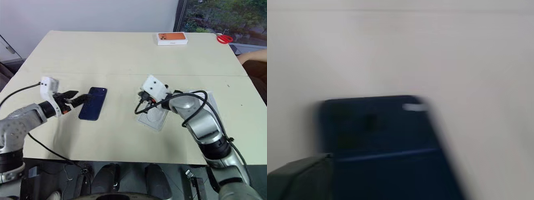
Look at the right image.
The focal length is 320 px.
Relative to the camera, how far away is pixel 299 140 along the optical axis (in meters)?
0.156

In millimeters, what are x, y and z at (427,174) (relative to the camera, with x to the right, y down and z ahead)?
(14, 39, 162)

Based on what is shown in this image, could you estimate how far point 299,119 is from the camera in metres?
0.164

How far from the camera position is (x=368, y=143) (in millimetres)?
165

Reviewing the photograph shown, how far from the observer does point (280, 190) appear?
0.069m

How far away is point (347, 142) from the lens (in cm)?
16.2

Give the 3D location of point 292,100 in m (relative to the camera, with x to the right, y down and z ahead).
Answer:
(-0.057, 0.000, 0.170)

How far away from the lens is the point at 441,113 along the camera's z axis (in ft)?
0.631

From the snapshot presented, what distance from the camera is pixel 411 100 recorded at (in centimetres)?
19.2

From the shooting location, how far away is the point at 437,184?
0.160m

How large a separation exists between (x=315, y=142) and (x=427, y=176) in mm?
60

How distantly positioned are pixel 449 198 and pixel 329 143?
0.067m

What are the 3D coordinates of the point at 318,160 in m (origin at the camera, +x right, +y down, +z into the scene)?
(-0.023, 0.017, 0.089)

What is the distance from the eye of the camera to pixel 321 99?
0.175m
